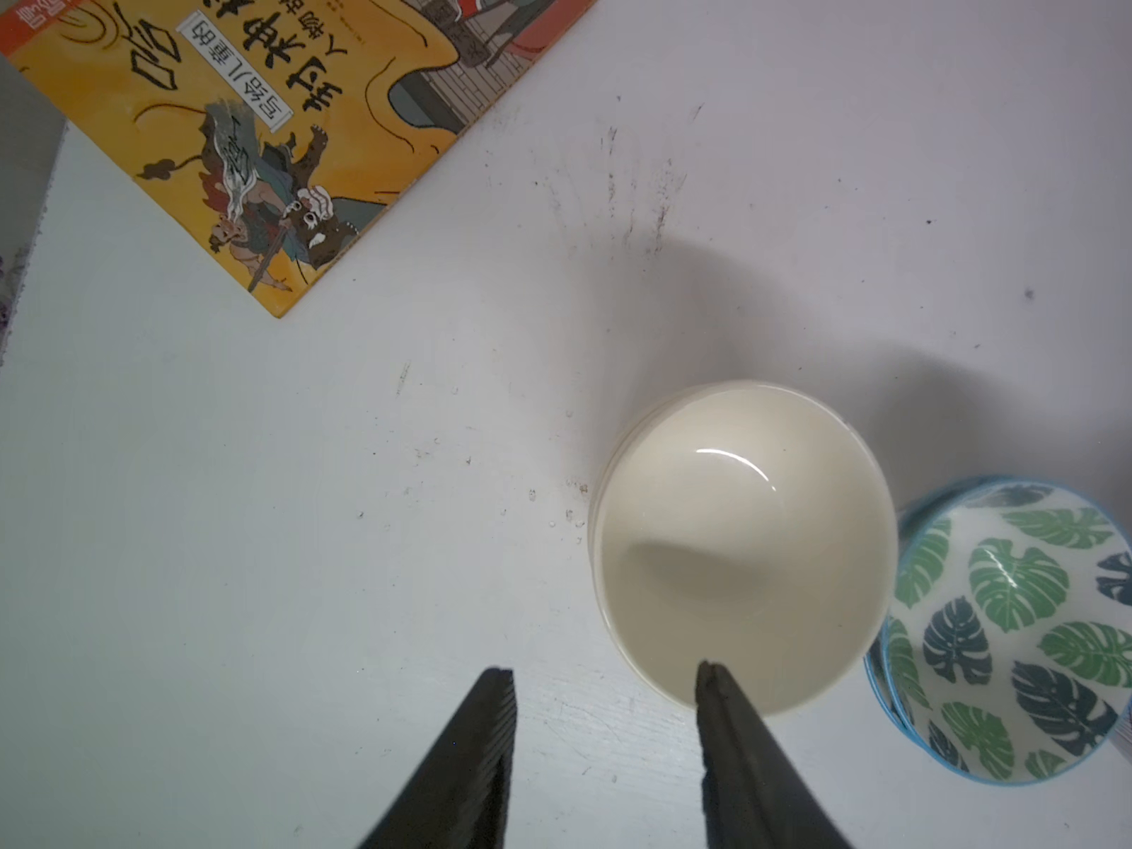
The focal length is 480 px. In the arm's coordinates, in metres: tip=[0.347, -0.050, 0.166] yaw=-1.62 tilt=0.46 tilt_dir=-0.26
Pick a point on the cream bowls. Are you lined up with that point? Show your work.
Cream bowls: at (738, 545)
Going straight down, the gripper lands at: (576, 515)
Gap right in the image ≈ 0.072 m
Gap up in the image ≈ -0.006 m
Image right, in the arm's axes = (cos(yaw), sin(yaw)) = (cos(-1.62), sin(-1.62)) = (-0.049, -0.999)
Image up, in the arm's axes = (-sin(yaw), cos(yaw)) = (0.999, -0.049)
Move = gap right × image right + gap up × image up = 0.072 × (-0.049, -0.999) + (-0.006) × (0.999, -0.049) = (-0.010, -0.072) m
Goal = tip + move = (0.347, -0.050) + (-0.010, -0.072) = (0.337, -0.122) m
Length of the move = √((-0.010)² + (-0.072)²) = 0.073 m
Lined up (within 0.02 m)? 0.073 ≥ 0.02, so no
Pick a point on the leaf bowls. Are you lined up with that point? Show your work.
Leaf bowls: at (1017, 626)
Going straight down, the gripper lands at: (576, 515)
Gap right in the image ≈ 0.219 m
Gap up in the image ≈ -0.050 m
Image right, in the arm's axes = (cos(yaw), sin(yaw)) = (cos(-1.62), sin(-1.62)) = (-0.049, -0.999)
Image up, in the arm's axes = (-sin(yaw), cos(yaw)) = (0.999, -0.049)
Move = gap right × image right + gap up × image up = 0.219 × (-0.049, -0.999) + (-0.050) × (0.999, -0.049) = (-0.061, -0.216) m
Goal = tip + move = (0.347, -0.050) + (-0.061, -0.216) = (0.286, -0.266) m
Length of the move = √((-0.061)² + (-0.216)²) = 0.224 m
Lined up (within 0.02 m)? 0.224 ≥ 0.02, so no
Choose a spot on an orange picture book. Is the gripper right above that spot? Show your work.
Orange picture book: at (267, 131)
Going straight down, the gripper lands at: (576, 515)
Gap right in the image ≈ -0.150 m
Gap up in the image ≈ 0.179 m
Image right, in the arm's axes = (cos(yaw), sin(yaw)) = (cos(-1.62), sin(-1.62)) = (-0.049, -0.999)
Image up, in the arm's axes = (-sin(yaw), cos(yaw)) = (0.999, -0.049)
Move = gap right × image right + gap up × image up = -0.150 × (-0.049, -0.999) + 0.179 × (0.999, -0.049) = (0.186, 0.141) m
Goal = tip + move = (0.347, -0.050) + (0.186, 0.141) = (0.533, 0.091) m
Length of the move = √(0.186² + 0.141²) = 0.233 m
Lined up (within 0.02 m)? 0.233 ≥ 0.02, so no
